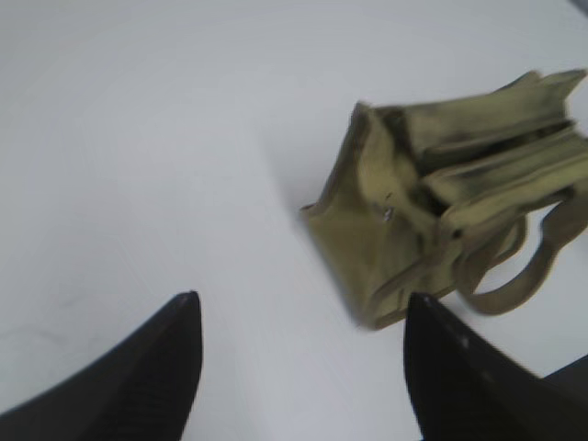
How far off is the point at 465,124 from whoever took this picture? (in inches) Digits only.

13.3

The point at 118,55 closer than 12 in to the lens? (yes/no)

no

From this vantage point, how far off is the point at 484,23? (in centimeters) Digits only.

73.2

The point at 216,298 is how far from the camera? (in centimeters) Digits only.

44.6

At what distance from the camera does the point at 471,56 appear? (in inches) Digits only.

27.1

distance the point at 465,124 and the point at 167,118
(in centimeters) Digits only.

35.2

